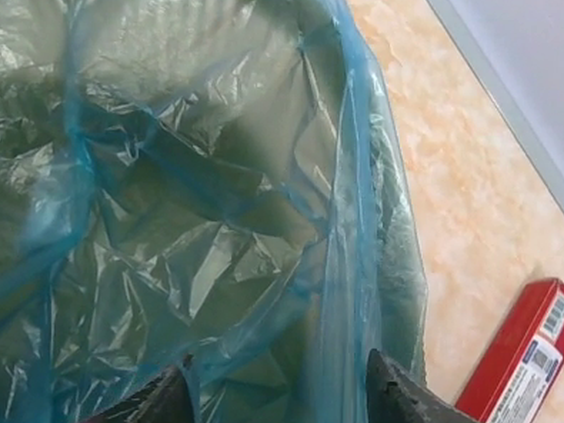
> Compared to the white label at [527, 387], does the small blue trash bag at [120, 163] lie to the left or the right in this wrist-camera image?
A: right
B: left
B
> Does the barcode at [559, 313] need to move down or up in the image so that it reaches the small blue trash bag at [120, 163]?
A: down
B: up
B
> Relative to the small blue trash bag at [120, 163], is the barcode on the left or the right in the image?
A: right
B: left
A
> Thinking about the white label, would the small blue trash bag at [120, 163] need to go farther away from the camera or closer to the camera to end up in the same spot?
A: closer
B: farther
B
